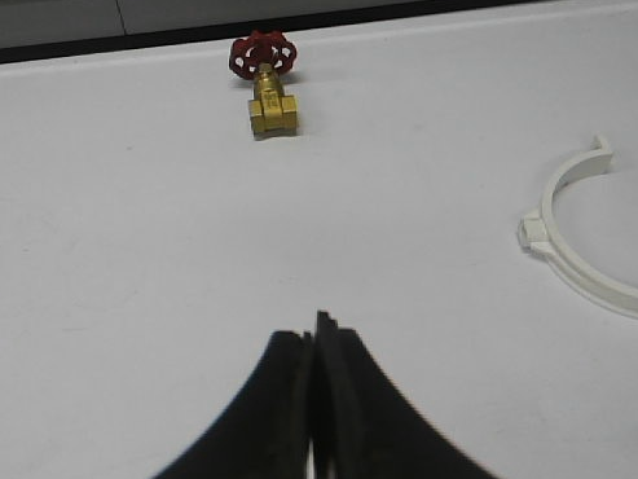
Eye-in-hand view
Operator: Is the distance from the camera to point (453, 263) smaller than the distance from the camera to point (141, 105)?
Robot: Yep.
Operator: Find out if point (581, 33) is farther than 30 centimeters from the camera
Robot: Yep.
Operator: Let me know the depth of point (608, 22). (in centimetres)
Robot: 54.1 centimeters.
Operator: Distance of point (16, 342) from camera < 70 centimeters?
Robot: Yep.
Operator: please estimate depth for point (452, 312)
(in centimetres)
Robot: 37.5 centimeters.
